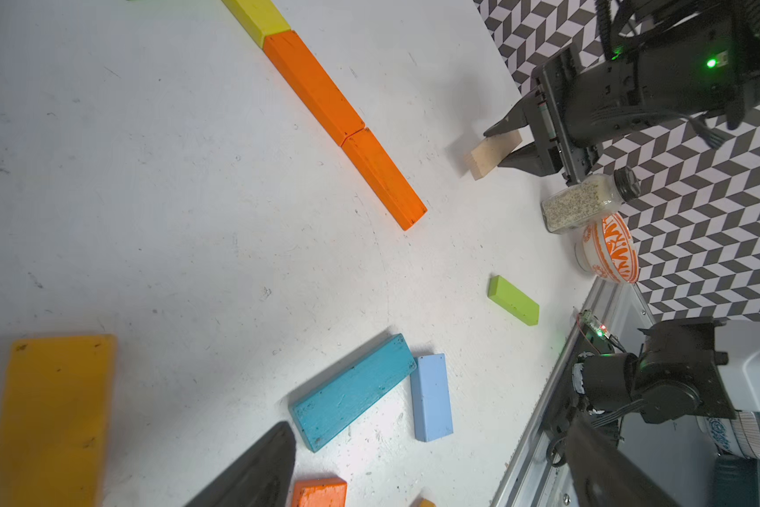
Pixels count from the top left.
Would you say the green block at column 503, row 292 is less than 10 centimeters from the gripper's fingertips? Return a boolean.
false

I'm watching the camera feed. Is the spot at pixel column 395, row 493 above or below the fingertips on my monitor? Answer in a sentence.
The spot at pixel column 395, row 493 appears below the fingertips in the 2D image.

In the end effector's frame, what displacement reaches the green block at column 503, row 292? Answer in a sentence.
Go 9.7 centimeters to the right, 9.1 centimeters down and 21.3 centimeters forward.

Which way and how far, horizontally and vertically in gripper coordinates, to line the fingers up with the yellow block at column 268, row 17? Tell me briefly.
It's 11.6 centimeters to the left and 14.2 centimeters up.

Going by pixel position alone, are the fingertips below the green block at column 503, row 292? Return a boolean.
True.

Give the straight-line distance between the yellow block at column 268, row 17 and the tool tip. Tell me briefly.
About 29.1 centimeters straight-line.

